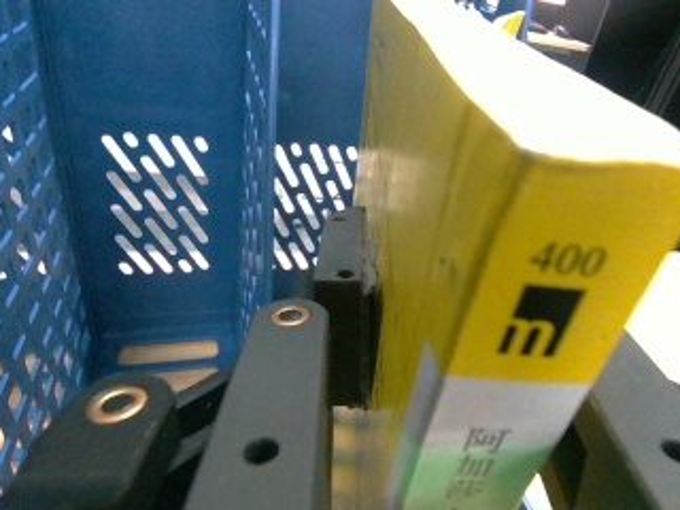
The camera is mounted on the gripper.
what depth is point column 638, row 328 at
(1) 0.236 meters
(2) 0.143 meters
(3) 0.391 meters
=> (3)
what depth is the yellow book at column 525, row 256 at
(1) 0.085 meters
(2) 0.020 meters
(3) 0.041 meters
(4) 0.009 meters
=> (3)
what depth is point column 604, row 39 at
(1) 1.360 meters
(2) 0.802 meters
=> (1)
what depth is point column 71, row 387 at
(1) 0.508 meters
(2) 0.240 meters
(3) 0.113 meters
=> (2)
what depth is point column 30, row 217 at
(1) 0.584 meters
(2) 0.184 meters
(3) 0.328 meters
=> (2)
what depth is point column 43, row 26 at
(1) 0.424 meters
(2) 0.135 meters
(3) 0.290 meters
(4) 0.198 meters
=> (4)
